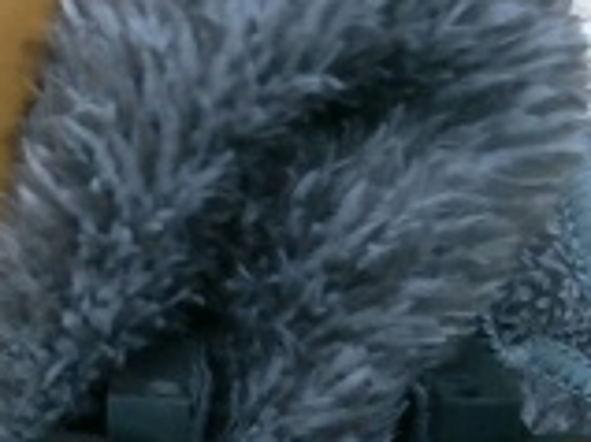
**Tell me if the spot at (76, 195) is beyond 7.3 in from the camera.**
no

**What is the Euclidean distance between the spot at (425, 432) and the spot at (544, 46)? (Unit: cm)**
About 3.8 cm apart.

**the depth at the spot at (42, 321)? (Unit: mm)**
79 mm.

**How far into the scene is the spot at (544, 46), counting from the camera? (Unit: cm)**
Approximately 8.0 cm.

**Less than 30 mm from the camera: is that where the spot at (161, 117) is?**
no

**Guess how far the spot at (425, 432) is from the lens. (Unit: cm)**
7.6 cm or so.

